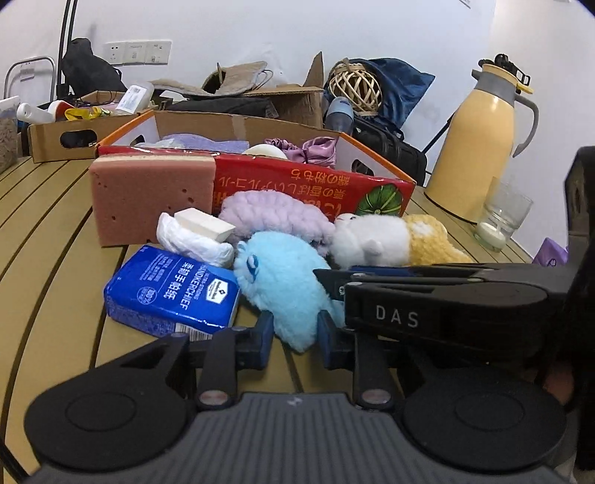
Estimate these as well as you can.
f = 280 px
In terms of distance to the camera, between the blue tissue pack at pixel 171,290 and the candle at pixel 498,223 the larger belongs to the candle.
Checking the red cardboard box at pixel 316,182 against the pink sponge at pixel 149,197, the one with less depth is the pink sponge.
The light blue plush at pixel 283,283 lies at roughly 15.0cm from the camera.
